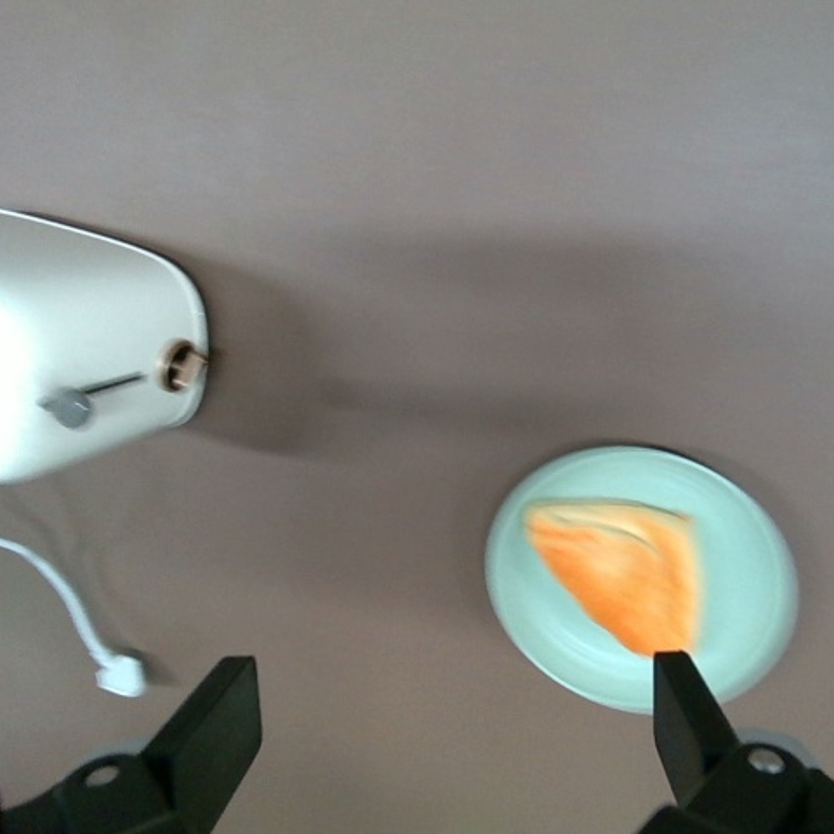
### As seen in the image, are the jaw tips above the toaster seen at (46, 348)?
No.

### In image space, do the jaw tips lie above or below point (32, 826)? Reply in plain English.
In the frame, the jaw tips are above point (32, 826).

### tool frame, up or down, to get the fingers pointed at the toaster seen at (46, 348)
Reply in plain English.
For pointing at the toaster seen at (46, 348), the required vertical shift in the end effector's frame is up.

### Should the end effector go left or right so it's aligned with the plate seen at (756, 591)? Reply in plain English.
Aligning the TCP with the plate seen at (756, 591) requires a shift to the right.

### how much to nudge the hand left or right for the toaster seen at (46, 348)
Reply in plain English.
The left/right displacement of the toaster seen at (46, 348) relative to the tool tip is 24.8 centimetres left.

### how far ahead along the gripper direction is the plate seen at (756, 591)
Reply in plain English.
Looking down the gripper's axis, the fingertips are behind the plate seen at (756, 591) by 27.9 centimetres.

